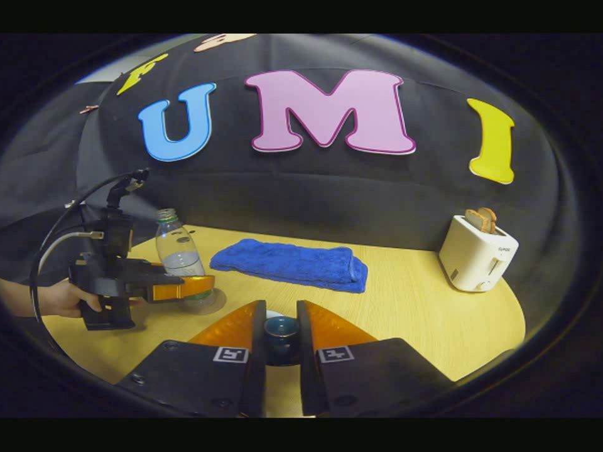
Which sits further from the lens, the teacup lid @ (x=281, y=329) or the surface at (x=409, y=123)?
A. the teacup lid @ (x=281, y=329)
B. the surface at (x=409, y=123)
B. the surface at (x=409, y=123)
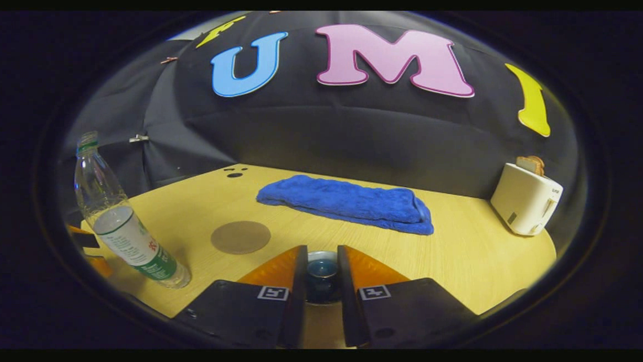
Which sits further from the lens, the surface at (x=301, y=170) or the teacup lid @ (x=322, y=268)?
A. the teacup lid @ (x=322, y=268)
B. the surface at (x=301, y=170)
B. the surface at (x=301, y=170)
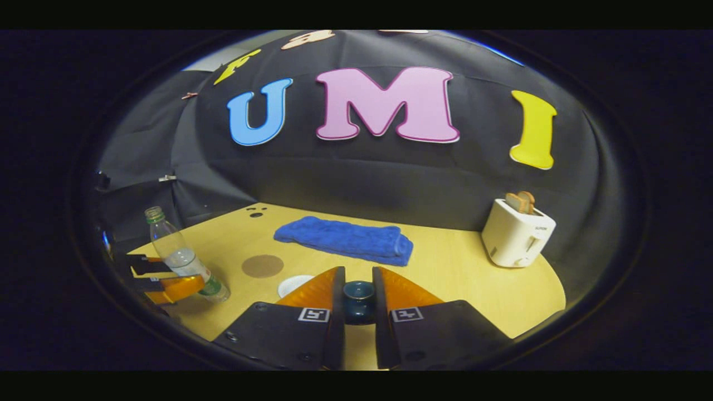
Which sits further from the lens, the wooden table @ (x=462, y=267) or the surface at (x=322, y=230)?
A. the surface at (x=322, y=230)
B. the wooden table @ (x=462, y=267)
A. the surface at (x=322, y=230)
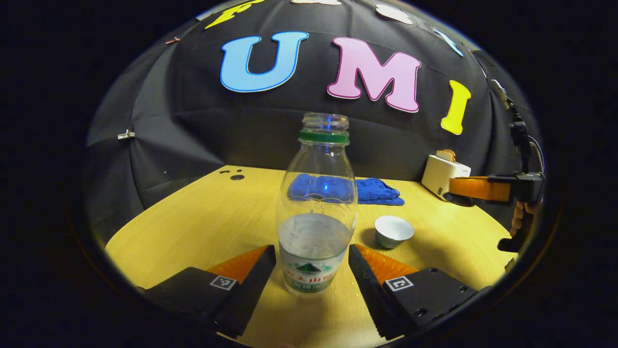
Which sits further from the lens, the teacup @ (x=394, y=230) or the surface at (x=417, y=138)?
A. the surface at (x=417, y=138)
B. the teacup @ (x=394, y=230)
A. the surface at (x=417, y=138)
